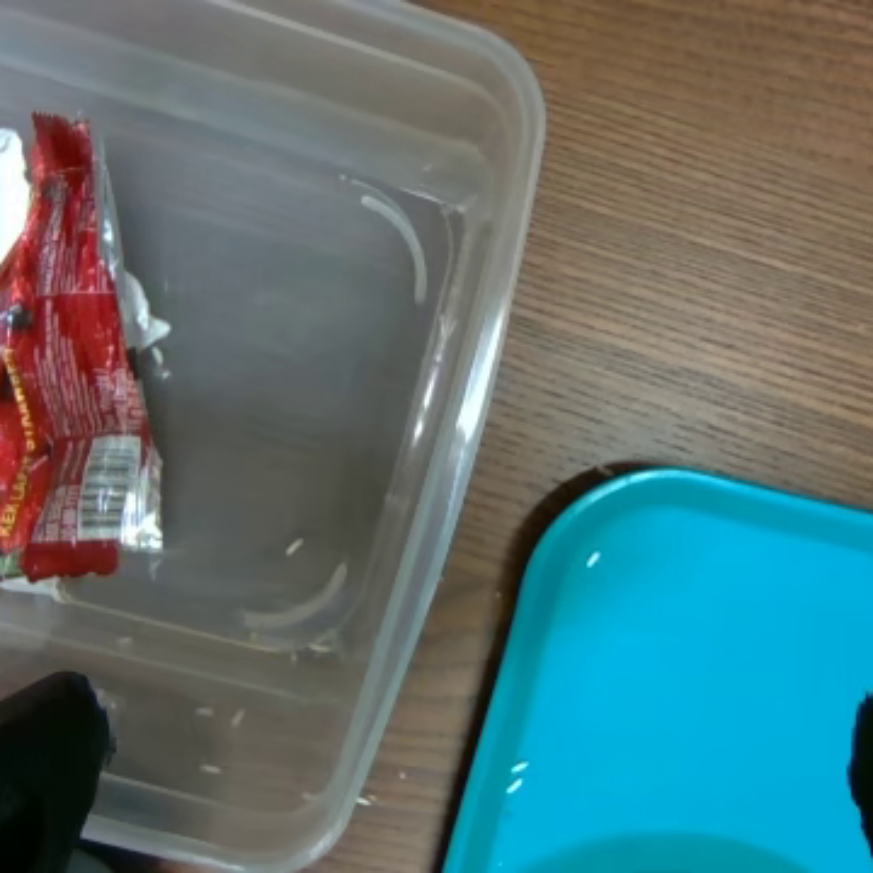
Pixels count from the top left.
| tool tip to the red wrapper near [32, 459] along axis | 0.127 m. |
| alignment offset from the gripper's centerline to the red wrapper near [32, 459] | 0.127 m to the left, 0.031 m down. |
